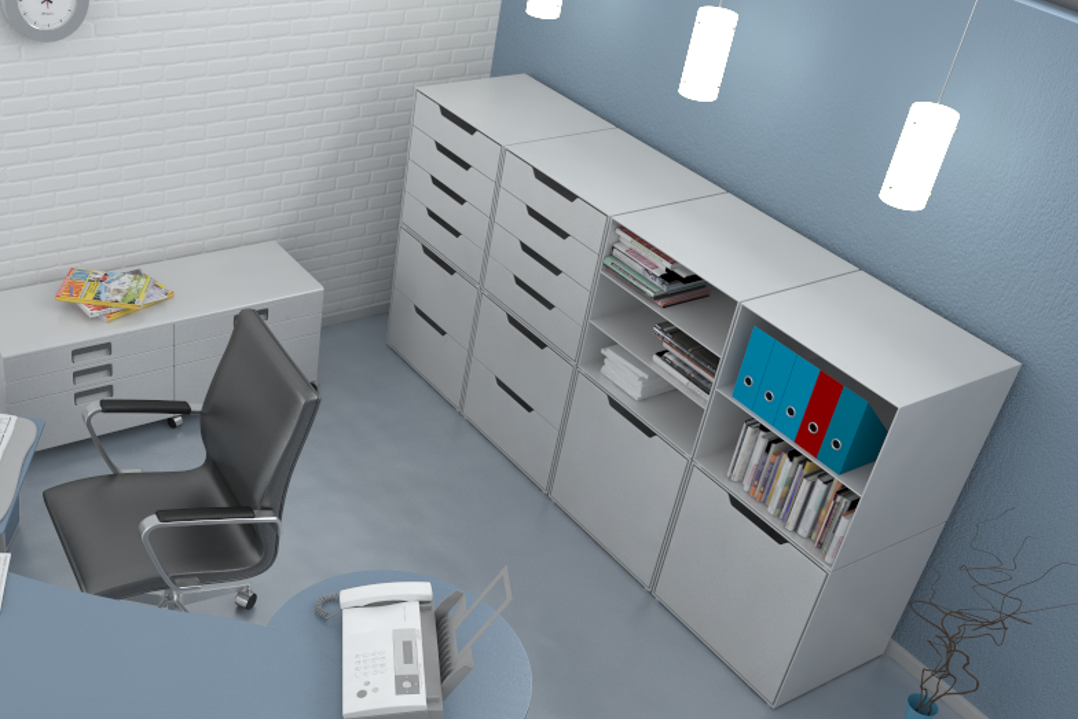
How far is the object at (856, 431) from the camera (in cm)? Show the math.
Opposite edges: (863, 399), (835, 473)
Real span ≈ 21.8 cm
Span in pixels = √((863 − 835)² + (473 − 399)²) = 79 px
Focal length ≈ 1220 px
Depth = focal length × real span / span in pixels = 1220 × 21.8 / 79 = 336.7 cm
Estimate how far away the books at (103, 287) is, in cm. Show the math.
Opposite edges: (62, 281), (146, 292)
Real span ≈ 30.3 cm
Span in pixels = √((146 − 62)² + (292 − 281)²) = 85 px
Depth = focal length × real span / span in pixels = 1220 × 30.3 / 85 = 434.9 cm
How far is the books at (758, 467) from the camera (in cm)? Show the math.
Opposite edges: (772, 433), (743, 490)
Real span ≈ 19.3 cm
Span in pixels = √((772 − 743)² + (490 − 433)²) = 64 px
Depth = focal length × real span / span in pixels = 1220 × 19.3 / 64 = 367.9 cm
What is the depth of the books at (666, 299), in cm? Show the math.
Opposite edges: (604, 274), (710, 294)
Real span ≈ 34.9 cm
Span in pixels = √((710 − 604)² + (294 − 274)²) = 108 px
Depth = focal length × real span / span in pixels = 1220 × 34.9 / 108 = 394.2 cm
